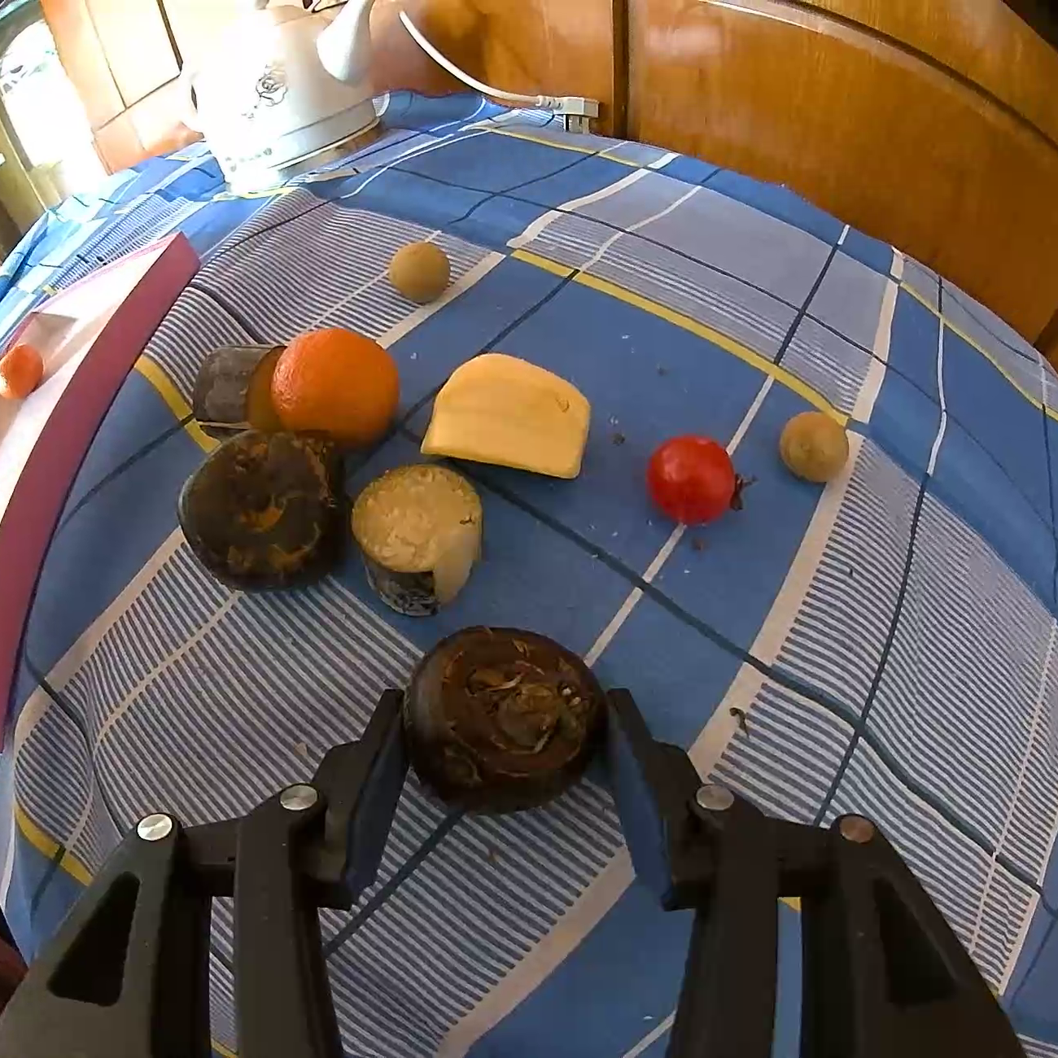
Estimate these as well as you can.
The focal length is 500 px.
1. If the dark round fruit near [504, 714] and the red tomato near [688, 472] traded places in a tray, with the dark round fruit near [504, 714] moving to where the red tomato near [688, 472] is, which way in the image would the dark round fruit near [504, 714] move, right or left?
Right
2. If we want the red tomato near [688, 472] and the dark round fruit near [504, 714] less likely to touch, which way should the dark round fruit near [504, 714] be nudged sideways in the picture, left or right?
Left
3. Sorting the dark round fruit near [504, 714] and the red tomato near [688, 472] by pixel row counted from the top, largest first, which ends up first in the list: the dark round fruit near [504, 714] or the red tomato near [688, 472]?
The dark round fruit
